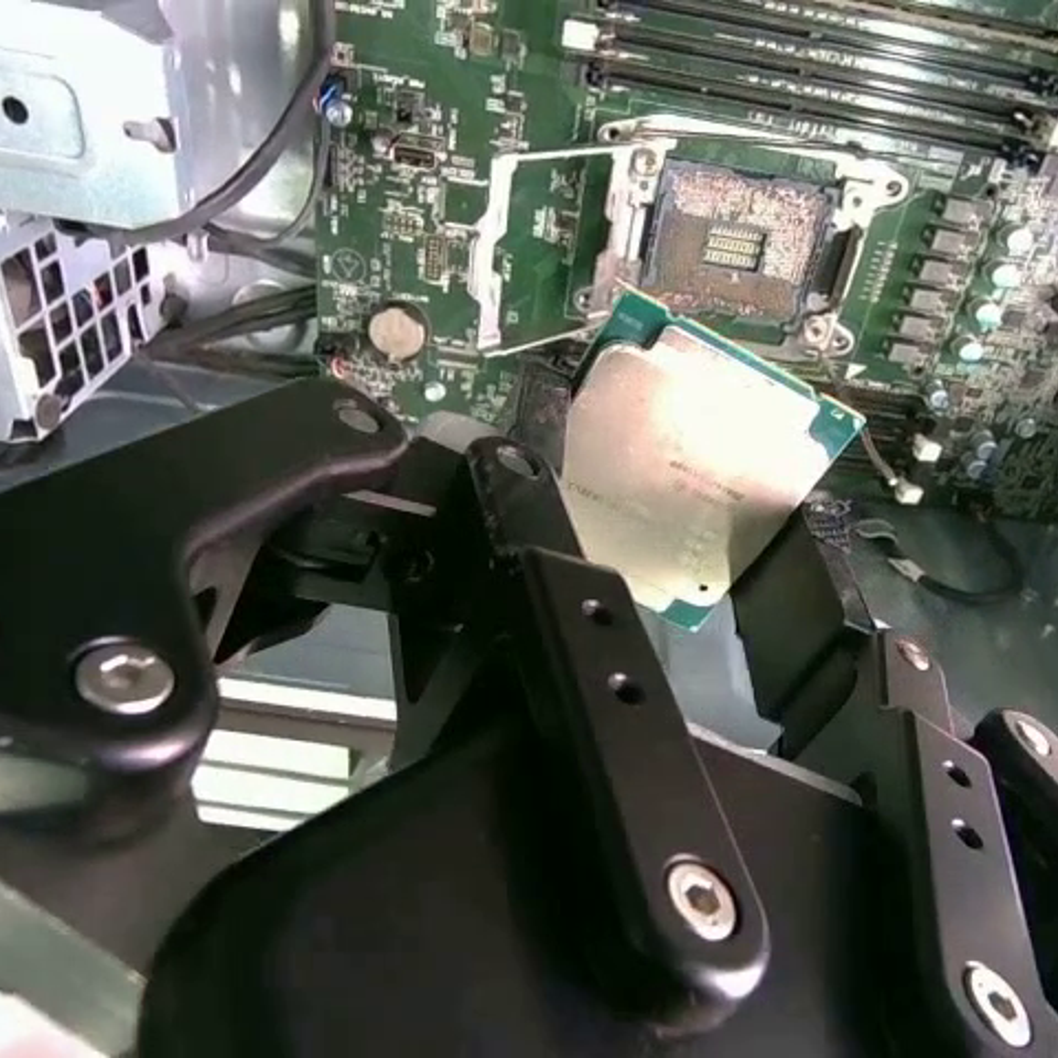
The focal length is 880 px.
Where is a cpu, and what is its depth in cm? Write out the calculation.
Pixel: (706, 488)
Opposite edges: (568, 403), (781, 528)
Size in pixels = sqrt((781 - 568)^2 + (528 - 403)^2) = 247 px
Actual size: about 4.3 cm
Depth = focal length * actual size / size in pixels = 880 * 4.3 / 247 = 15.3 cm
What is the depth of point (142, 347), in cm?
31.9
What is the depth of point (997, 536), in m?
0.341
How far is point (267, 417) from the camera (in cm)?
9.7
